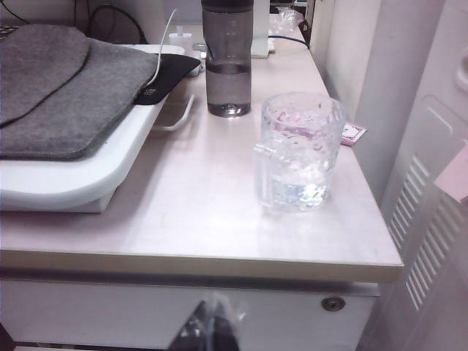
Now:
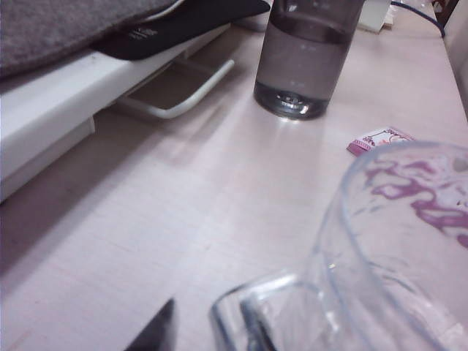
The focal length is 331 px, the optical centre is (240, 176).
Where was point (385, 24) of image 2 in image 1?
[269, 50]
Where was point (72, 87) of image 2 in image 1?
[140, 119]
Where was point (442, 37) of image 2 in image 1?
[308, 48]
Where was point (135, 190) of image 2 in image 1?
[174, 164]
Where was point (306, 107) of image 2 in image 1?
[239, 109]
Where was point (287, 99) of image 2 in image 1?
[229, 107]
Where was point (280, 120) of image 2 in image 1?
[228, 119]
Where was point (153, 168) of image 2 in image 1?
[176, 154]
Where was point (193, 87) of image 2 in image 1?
[173, 115]
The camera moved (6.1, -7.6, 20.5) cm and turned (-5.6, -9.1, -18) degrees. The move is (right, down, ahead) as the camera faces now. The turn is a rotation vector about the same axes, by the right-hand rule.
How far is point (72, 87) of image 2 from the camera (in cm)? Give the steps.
In image 1: (140, 119)
Lens distortion: small
Corrected for the turn = (140, 119) rotated by (5.6, 9.1, 18) degrees = (220, 68)
Parallax in x = 220 - 72 = 148 px
Pixels from centre = 220 - 240 = -20 px
Depth = (focal length * move right - pixels from centre * move ahead) / parallax = (331 * 6.1 - (-20) * 20.5) / 148 = (2019.1 - (-410)) / 148 = 2429.1 / 148 = 16.4 cm
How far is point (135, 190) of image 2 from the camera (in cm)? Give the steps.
In image 1: (174, 164)
Lens distortion: small
Corrected for the turn = (174, 164) rotated by (5.6, 9.1, 18) degrees = (238, 121)
Parallax in x = 238 - 135 = 103 px
Pixels from centre = 238 - 240 = -2 px
Depth = (focal length * move right - pixels from centre * move ahead) / parallax = (331 * 6.1 - (-2) * 20.5) / 103 = (2019.1 - (-41)) / 103 = 2060.1 / 103 = 20.0 cm
